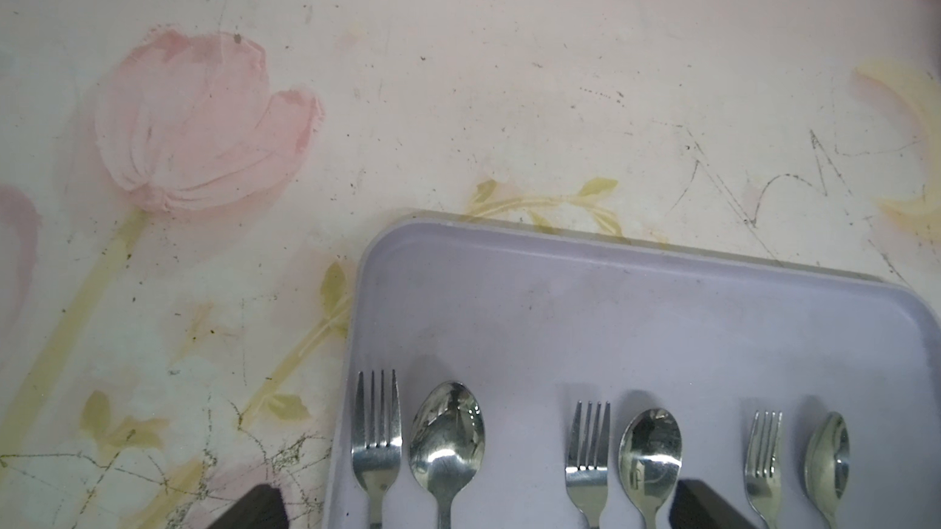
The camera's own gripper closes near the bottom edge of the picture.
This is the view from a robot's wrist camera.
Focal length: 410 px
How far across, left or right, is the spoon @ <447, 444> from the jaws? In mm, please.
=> 15 mm to the left
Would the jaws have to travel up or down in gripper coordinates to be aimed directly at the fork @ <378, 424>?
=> down
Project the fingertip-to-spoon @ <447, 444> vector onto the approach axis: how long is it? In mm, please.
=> 77 mm
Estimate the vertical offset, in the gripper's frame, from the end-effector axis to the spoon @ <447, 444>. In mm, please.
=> 67 mm down
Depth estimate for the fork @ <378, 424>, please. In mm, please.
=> 204 mm
